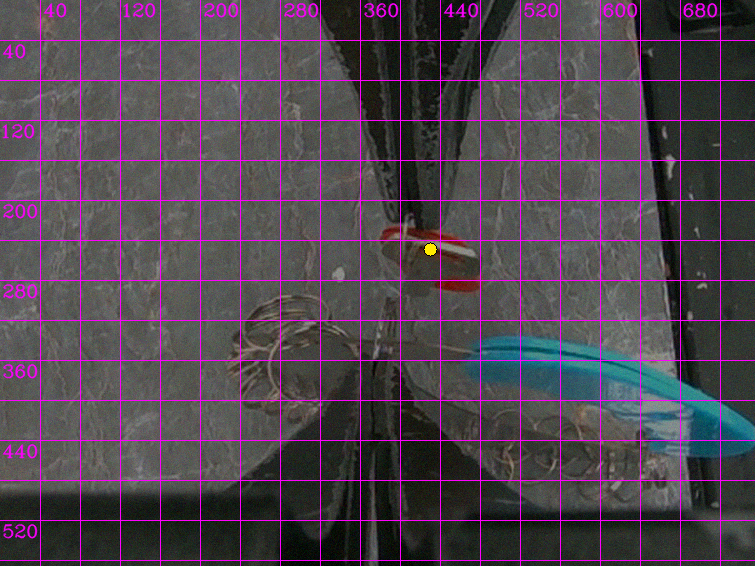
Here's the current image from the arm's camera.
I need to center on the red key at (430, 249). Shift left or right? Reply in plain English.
My answer: right.
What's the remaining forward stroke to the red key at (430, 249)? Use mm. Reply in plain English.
Still 23 mm.
